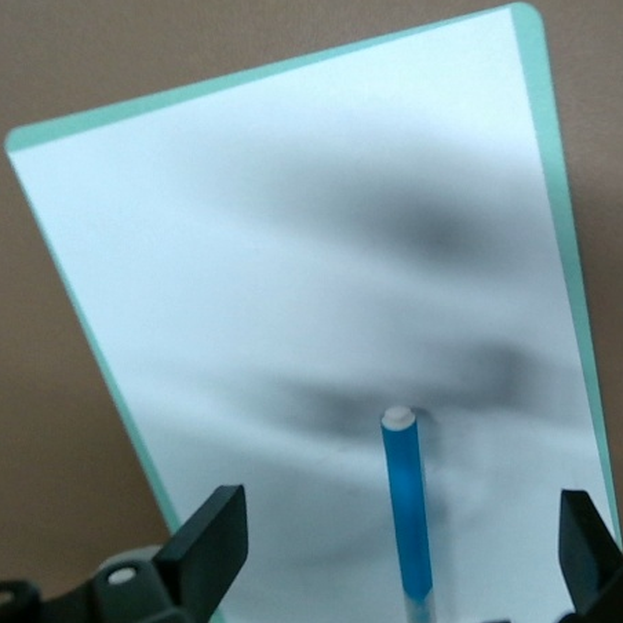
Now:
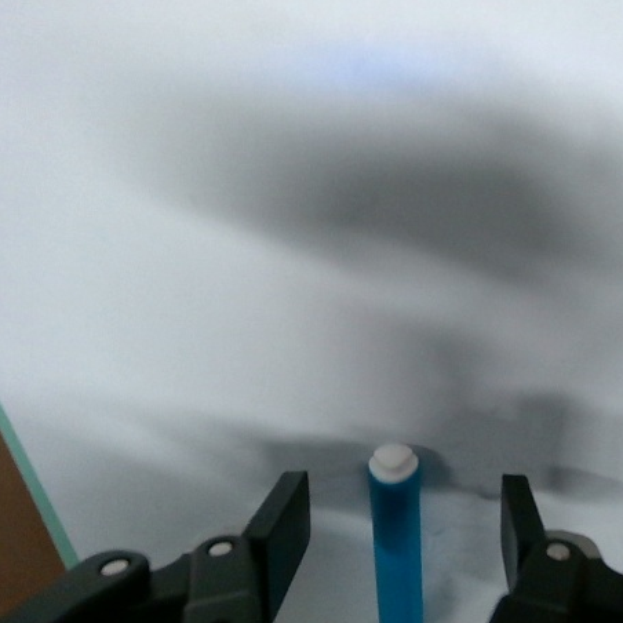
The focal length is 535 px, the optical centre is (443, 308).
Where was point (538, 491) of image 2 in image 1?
[497, 418]
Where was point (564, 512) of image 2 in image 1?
[517, 432]
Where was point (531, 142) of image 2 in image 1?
[470, 179]
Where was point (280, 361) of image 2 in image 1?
[314, 335]
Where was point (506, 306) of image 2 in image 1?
[463, 287]
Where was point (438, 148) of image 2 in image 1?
[411, 186]
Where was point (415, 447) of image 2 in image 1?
[409, 391]
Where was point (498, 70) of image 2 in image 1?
[445, 136]
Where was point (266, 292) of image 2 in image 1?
[304, 288]
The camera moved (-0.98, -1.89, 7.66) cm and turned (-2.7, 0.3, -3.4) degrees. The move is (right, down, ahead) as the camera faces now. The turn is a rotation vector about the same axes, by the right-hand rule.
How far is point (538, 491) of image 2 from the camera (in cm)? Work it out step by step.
In image 1: (497, 418)
Lens distortion: small
Without the rotation = (497, 418) rotated by (2.7, -0.3, 3.4) degrees = (488, 395)
Shift in y = 395 - 491 = -96 px
Pixels from centre = 395 - 308 = 87 px
Depth = (focal length · move down - pixels from centre · move ahead) / shift = (535 · (-1.89) - 87 · 7.66) / (-96) = (-1011.15 - 666.42) / (-96) = -1677.57 / (-96) = 17.5 cm
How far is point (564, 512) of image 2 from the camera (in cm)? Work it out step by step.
In image 1: (517, 432)
Lens distortion: small
Without the rotation = (517, 432) rotated by (2.7, -0.3, 3.4) degrees = (507, 410)
Shift in y = 410 - 512 = -102 px
Pixels from centre = 410 - 308 = 102 px
Depth = (focal length · move down - pixels from centre · move ahead) / shift = (535 · (-1.89) - 102 · 7.66) / (-102) = (-1011.15 - 781.32) / (-102) = -1792.47 / (-102) = 17.6 cm
